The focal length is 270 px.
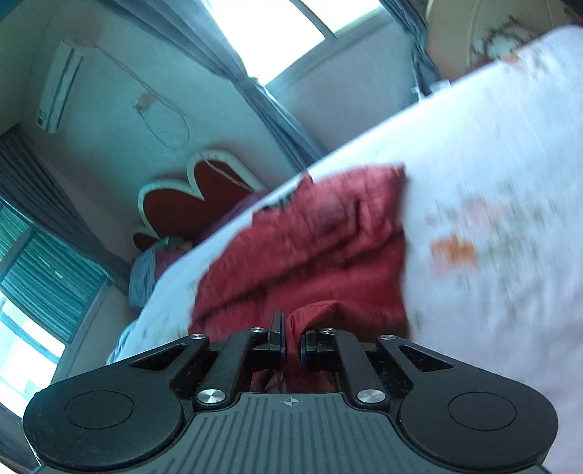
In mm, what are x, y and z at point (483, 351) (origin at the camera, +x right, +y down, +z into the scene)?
(167, 86, 181)

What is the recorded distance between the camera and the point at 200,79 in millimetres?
1315

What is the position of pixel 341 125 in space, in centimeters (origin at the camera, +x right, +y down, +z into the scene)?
(28.9, -74.0, 144.9)

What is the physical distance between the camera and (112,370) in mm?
58

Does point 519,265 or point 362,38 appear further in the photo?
point 362,38

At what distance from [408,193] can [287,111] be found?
122.2cm

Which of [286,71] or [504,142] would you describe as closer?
[504,142]

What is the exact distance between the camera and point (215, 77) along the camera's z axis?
1.308 metres

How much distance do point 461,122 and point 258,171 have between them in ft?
4.841

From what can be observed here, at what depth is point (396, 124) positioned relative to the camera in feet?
1.815

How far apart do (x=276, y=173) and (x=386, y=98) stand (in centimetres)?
84.6

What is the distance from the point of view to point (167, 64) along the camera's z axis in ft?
4.060

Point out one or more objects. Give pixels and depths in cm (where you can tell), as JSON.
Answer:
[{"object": "air conditioner", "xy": [58, 95]}, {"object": "red heart-shaped headboard", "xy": [175, 204], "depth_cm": 194.7}, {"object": "sheet", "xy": [510, 164], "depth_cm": 26.6}]

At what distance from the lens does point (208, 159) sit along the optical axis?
5.432 feet

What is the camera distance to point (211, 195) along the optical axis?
1.845 metres

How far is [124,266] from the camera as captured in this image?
2.130 m

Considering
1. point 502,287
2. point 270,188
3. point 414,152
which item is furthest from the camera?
point 270,188

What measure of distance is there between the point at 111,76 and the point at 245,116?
3.535 ft
